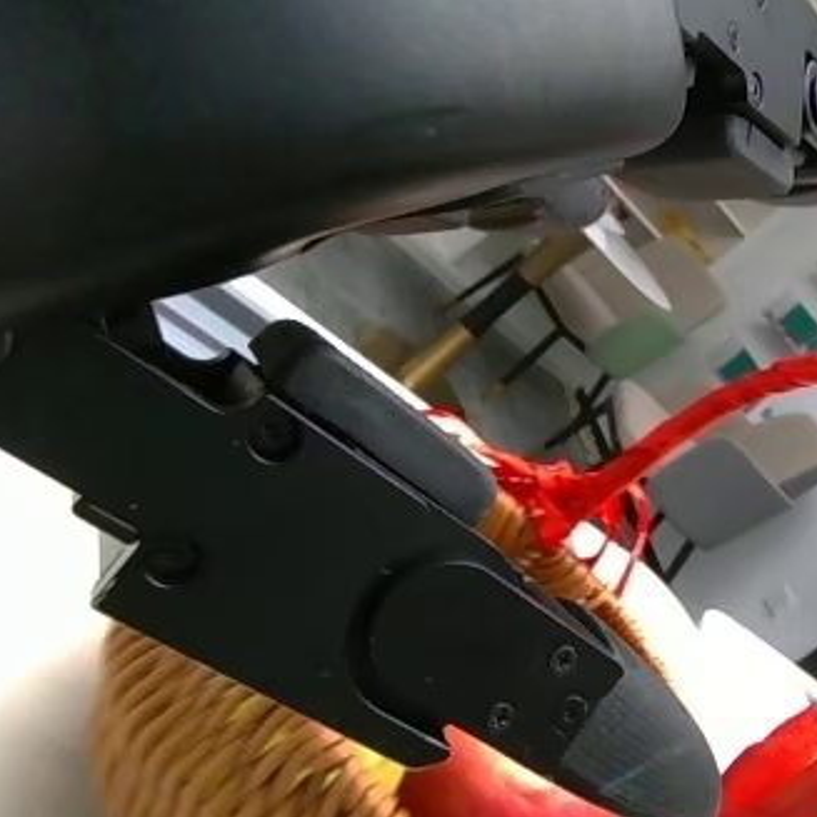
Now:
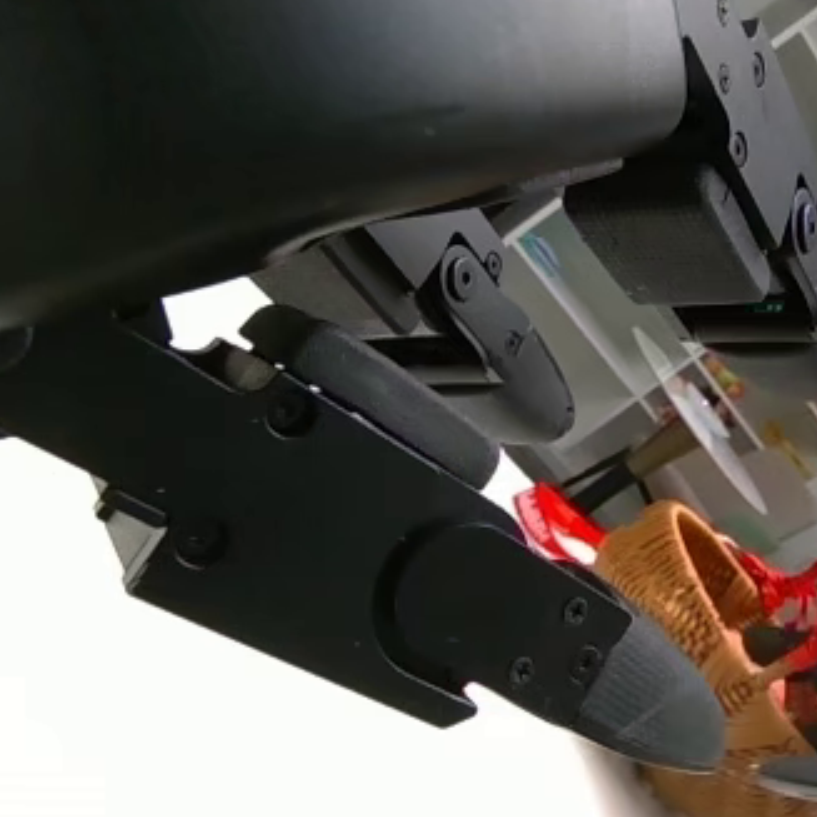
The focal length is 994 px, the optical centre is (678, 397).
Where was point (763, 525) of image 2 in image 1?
[668, 319]
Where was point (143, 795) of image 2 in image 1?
out of view
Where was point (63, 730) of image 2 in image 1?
out of view
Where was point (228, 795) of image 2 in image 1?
out of view
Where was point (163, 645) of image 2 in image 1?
out of view
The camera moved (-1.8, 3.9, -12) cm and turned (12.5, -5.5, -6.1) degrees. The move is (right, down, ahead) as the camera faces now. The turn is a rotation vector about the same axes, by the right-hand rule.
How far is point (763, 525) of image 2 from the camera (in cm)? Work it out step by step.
In image 1: (668, 319)
Lens distortion: small
With the camera's turn undone = (668, 319) rotated by (-12.5, 5.5, 6.1) degrees = (761, 541)
Shift in y = 541 - 525 = 16 px
Pixels from centre = 541 - 397 = 144 px
Depth = (focal length * move down - pixels from centre * move ahead) / shift = (994 * 3.9 - 144 * (-12)) / 16 = (3876.6 - (-1728)) / 16 = 5604.6 / 16 = 350.3 cm
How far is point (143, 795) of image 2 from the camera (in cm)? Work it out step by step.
In image 1: out of view, so can't triangulate
Estimated depth: about 24.4 cm
